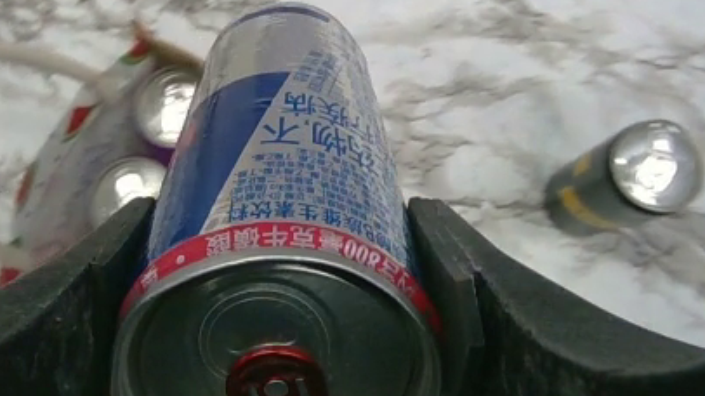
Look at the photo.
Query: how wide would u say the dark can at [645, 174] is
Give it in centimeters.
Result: The dark can at [645, 174]: about 5 centimeters.
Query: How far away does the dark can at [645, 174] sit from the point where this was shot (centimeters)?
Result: About 39 centimeters from the camera.
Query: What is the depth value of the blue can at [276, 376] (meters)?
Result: Around 0.10 meters.
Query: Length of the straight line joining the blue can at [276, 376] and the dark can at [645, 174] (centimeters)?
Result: About 35 centimeters apart.
